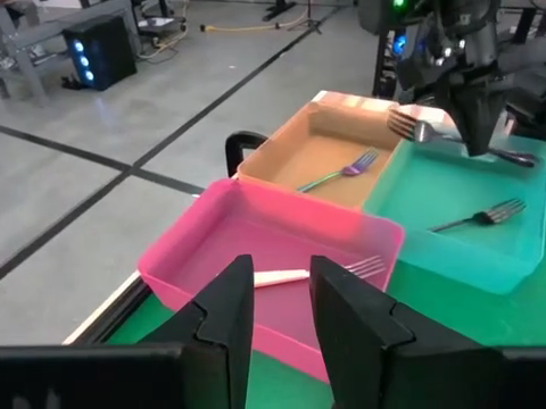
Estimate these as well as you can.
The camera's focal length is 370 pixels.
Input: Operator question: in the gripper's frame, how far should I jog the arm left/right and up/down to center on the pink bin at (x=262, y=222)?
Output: right 10 millimetres and down 144 millimetres
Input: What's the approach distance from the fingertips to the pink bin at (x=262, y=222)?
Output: 394 millimetres
